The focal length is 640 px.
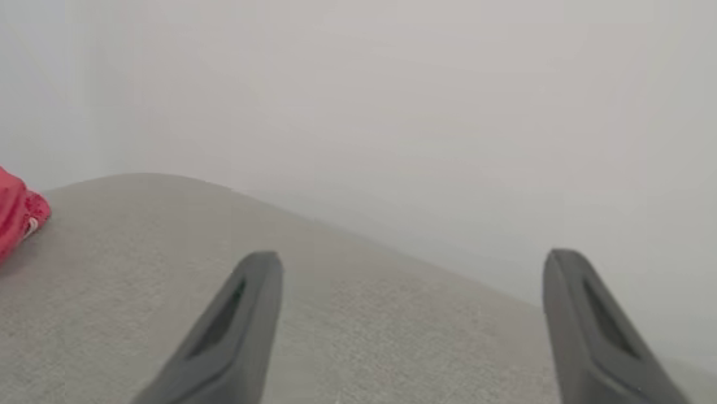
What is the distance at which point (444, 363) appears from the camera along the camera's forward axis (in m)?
0.385

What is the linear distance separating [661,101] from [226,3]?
48.3 cm

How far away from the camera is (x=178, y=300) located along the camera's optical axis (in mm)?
429

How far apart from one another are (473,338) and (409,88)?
29.1cm

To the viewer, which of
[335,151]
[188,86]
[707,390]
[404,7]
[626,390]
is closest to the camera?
[626,390]

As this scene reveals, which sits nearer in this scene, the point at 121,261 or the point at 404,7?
the point at 121,261

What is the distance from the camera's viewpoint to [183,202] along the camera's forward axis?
0.580m

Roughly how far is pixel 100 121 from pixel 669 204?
31.23 inches

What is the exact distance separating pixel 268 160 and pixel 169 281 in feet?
1.094

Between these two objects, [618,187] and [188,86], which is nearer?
[618,187]

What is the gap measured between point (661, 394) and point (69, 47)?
40.62 inches

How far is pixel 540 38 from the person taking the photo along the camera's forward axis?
0.534 m

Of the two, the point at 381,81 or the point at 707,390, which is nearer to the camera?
the point at 707,390

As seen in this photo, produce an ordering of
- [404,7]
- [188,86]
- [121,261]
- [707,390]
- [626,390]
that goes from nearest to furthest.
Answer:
[626,390]
[707,390]
[121,261]
[404,7]
[188,86]

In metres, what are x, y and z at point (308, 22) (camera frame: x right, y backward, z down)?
(-0.052, -0.671, -0.189)

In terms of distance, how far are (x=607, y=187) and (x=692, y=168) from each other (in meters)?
0.071

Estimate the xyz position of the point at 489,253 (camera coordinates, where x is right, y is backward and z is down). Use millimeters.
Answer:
(129, -632, 51)

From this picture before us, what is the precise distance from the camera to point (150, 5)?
0.820 m

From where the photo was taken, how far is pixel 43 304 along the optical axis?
42.5cm

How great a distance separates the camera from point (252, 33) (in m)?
0.726

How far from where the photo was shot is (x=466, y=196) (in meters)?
0.626

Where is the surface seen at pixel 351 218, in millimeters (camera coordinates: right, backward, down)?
(-7, -719, 18)

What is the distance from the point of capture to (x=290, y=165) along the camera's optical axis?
75.1cm
